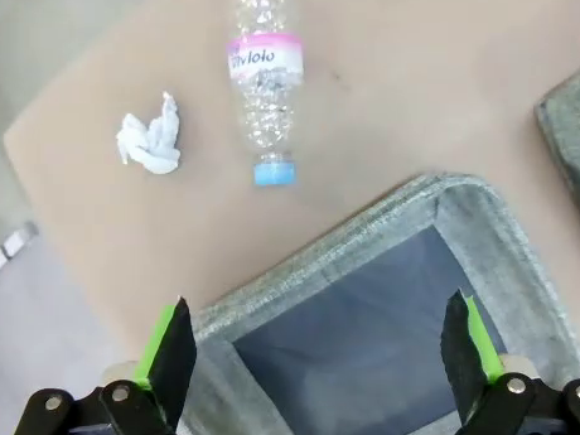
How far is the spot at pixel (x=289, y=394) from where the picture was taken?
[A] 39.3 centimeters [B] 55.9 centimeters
A
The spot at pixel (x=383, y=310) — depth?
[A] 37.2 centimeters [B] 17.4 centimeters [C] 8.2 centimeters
A
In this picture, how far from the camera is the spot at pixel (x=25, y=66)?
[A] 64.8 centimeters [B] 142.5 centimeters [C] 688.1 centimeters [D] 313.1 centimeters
B
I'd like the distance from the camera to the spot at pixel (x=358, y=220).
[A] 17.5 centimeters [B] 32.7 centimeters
B
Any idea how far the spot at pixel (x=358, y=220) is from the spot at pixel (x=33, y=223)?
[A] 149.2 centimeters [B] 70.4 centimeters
A
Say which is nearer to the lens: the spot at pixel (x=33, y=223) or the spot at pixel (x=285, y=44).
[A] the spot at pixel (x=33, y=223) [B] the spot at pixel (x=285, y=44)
B
